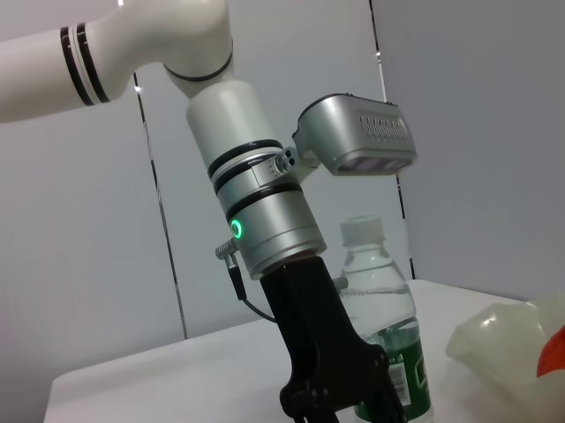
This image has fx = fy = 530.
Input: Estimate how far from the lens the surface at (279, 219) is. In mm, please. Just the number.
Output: 341
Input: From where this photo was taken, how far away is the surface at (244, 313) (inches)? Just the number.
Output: 34.2
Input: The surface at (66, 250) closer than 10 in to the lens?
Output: no
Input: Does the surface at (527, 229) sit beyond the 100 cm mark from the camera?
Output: no
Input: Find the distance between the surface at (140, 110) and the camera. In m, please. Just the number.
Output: 0.800
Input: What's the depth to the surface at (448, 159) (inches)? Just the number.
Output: 31.8
